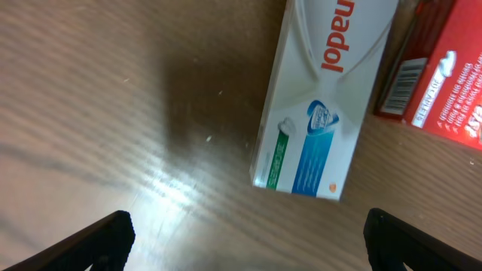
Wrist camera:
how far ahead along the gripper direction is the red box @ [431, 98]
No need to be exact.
0.05 meters.

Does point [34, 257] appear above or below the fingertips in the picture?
Below.

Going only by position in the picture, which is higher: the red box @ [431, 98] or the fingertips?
The red box @ [431, 98].

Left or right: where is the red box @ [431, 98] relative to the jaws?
Right.

